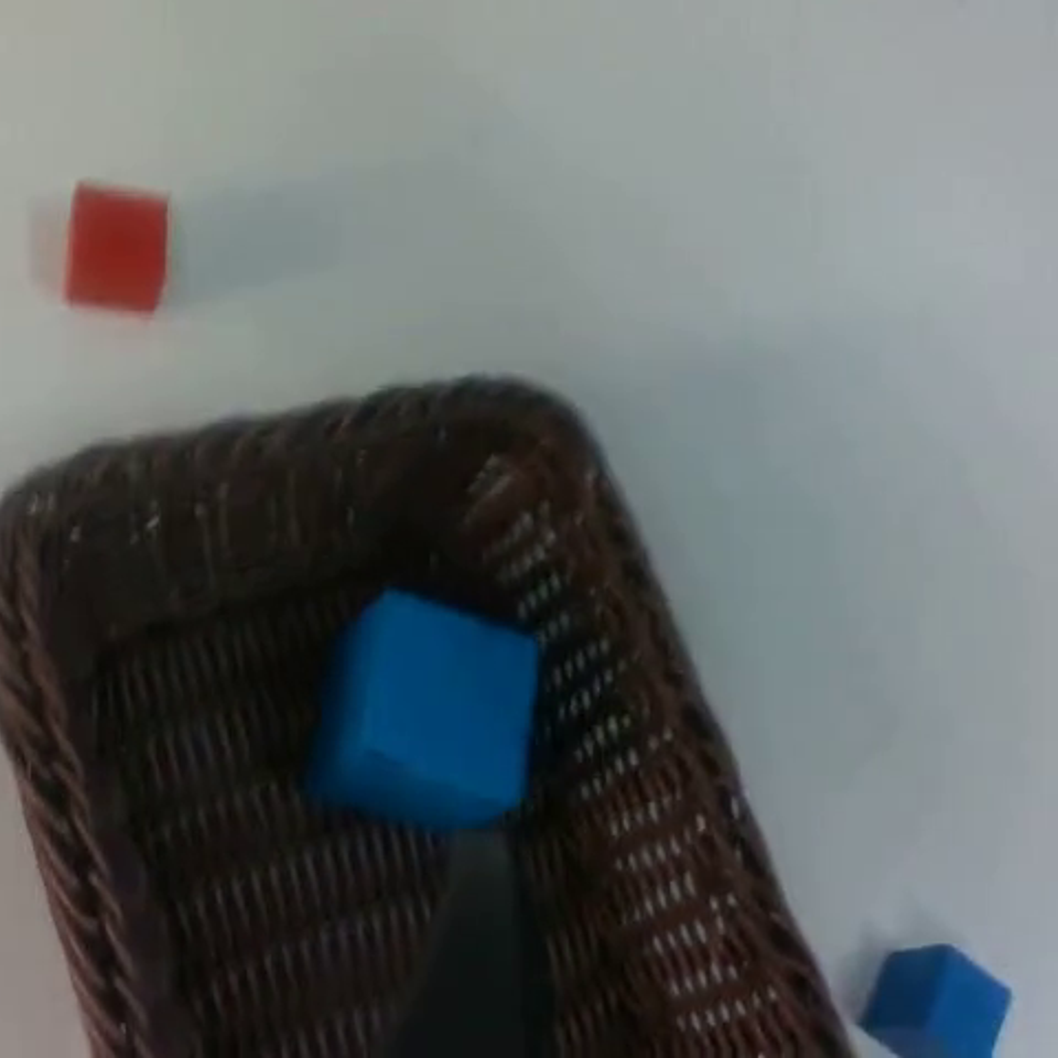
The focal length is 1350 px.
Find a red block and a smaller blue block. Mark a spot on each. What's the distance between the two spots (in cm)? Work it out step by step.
Red block: pixel (115, 245), depth ≈ 42.3 cm
Smaller blue block: pixel (931, 1003), depth ≈ 42.7 cm
Difference in the image plane ≈ 34.8 cm
Depth difference = 42.7 − 42.3 = 0.4 cm
Straight-line distance = √(difference in the image plane² + depth difference²) = √(34.8² + 0.4²) = 34.8 cm
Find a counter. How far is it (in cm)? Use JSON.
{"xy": [706, 241], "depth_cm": 53.9}
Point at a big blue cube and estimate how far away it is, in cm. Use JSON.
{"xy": [424, 708], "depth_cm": 36.4}
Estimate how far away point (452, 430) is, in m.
0.399
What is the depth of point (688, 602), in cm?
48.0
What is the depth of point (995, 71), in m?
0.626
